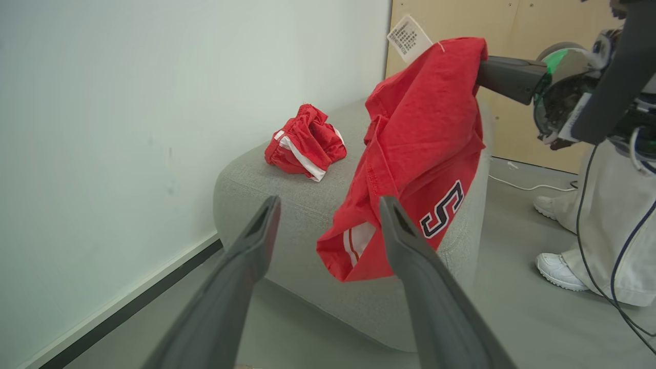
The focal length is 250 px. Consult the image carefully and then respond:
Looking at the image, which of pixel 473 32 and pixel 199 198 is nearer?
pixel 199 198

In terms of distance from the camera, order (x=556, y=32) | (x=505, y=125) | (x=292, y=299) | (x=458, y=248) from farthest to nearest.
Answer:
(x=505, y=125) > (x=556, y=32) > (x=292, y=299) > (x=458, y=248)

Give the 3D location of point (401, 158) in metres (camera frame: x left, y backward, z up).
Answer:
(-0.064, -0.218, 0.034)

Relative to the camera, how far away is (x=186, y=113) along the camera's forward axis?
1.892ft

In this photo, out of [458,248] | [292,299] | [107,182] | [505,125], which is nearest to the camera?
[458,248]

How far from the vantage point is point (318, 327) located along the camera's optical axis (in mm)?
587

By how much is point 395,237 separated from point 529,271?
0.913 metres

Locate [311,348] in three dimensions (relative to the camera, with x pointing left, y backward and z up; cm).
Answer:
(4.0, -54.8, -34.4)

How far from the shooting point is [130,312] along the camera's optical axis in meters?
0.582

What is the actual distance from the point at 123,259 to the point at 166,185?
0.190 meters

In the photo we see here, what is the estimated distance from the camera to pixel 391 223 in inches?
3.90

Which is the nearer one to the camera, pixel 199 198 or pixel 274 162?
pixel 274 162

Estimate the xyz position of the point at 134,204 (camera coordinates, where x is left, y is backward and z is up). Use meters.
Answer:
(0.433, -0.532, -0.018)

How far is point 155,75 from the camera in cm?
49.5

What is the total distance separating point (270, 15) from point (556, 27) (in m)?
1.257

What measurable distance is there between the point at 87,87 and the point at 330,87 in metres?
0.818

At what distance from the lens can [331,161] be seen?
1.694 feet

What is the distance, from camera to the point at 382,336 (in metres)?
0.453

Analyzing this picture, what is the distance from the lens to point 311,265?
1.524 feet

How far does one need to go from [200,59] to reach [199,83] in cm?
5.3

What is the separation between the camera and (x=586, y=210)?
0.611 m

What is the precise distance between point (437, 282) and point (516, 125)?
160.7cm

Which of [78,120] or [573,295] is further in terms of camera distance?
[573,295]
